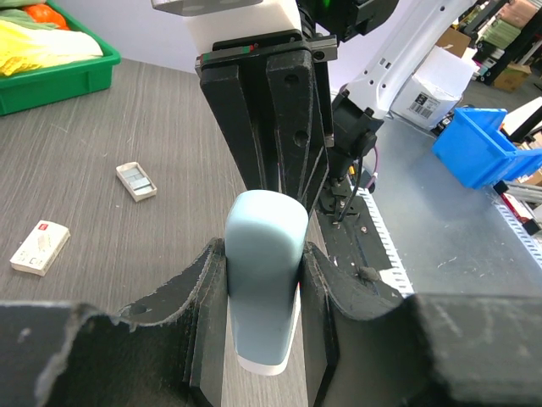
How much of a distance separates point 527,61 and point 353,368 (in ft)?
19.089

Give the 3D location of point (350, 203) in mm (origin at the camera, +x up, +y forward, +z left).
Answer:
(3, 514, -121)

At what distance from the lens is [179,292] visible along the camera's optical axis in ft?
0.278

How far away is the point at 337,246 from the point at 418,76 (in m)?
0.540

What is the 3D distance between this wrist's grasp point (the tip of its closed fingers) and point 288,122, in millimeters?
73

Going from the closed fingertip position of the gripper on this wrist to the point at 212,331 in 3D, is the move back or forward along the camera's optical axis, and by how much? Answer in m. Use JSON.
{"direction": "back", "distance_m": 0.055}

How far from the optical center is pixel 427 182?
705mm

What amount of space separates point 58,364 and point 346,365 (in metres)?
0.047

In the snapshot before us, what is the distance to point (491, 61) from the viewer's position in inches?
163.00

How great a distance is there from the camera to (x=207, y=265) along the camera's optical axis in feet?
0.349

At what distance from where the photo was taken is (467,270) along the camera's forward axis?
0.560 metres

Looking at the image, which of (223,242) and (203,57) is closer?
(223,242)

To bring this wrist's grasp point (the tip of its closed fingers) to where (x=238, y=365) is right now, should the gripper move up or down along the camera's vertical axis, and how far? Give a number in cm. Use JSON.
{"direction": "down", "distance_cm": 15.0}

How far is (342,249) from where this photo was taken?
0.500 m

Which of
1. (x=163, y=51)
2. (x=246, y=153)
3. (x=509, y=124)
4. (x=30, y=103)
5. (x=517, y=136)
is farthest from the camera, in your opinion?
(x=509, y=124)

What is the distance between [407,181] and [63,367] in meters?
0.720

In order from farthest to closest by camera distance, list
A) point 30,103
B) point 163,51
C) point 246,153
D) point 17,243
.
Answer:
point 163,51
point 30,103
point 17,243
point 246,153

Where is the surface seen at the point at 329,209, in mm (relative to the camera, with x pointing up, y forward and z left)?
(-7, 539, -94)

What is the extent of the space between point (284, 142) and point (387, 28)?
72.8 cm

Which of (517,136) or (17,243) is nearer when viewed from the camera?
(17,243)

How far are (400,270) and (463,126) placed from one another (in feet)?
1.334

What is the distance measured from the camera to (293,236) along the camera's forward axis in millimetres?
113

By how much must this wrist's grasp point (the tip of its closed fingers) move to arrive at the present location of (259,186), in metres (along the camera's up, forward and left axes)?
(0.030, 0.054, 0.004)

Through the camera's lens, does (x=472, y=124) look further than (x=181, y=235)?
Yes

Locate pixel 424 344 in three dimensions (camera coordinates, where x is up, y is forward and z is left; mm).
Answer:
(-15, 36, -17)

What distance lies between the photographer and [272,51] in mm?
167

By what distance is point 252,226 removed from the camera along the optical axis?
0.112 meters
